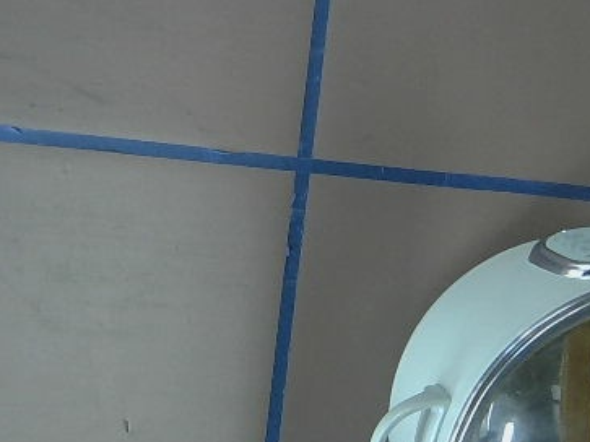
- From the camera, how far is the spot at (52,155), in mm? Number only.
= 494
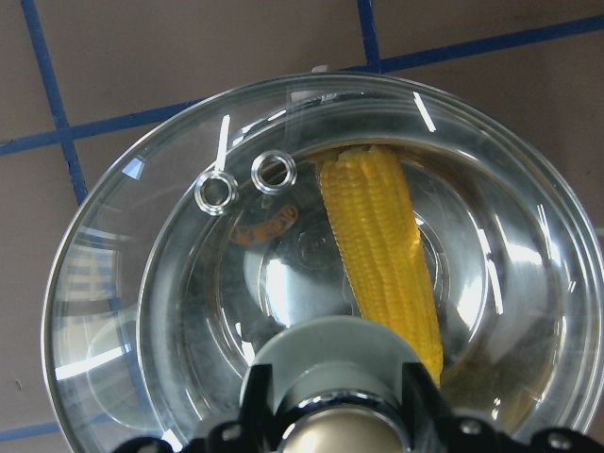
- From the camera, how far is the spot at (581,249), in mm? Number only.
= 205
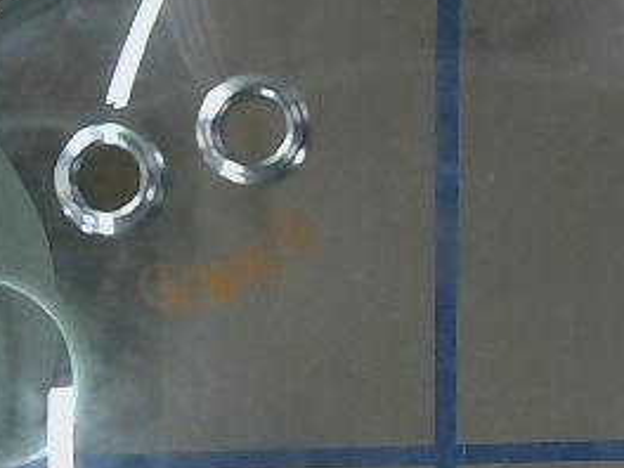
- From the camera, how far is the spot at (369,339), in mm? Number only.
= 472
